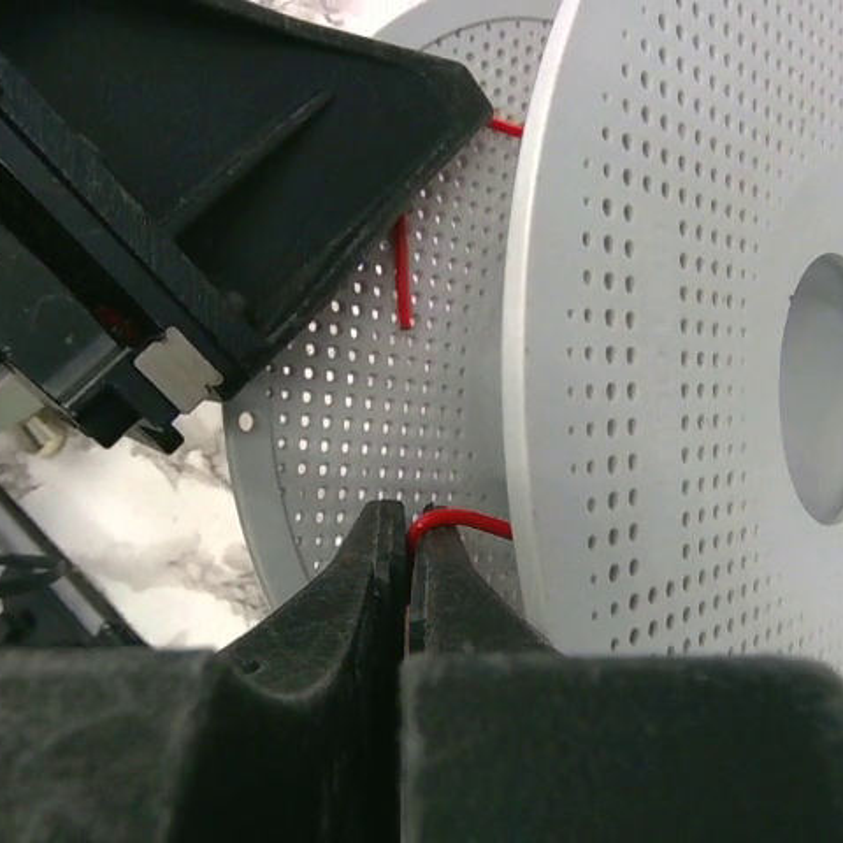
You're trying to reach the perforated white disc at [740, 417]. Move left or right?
right

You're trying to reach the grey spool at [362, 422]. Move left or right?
left

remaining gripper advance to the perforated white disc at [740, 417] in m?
0.008

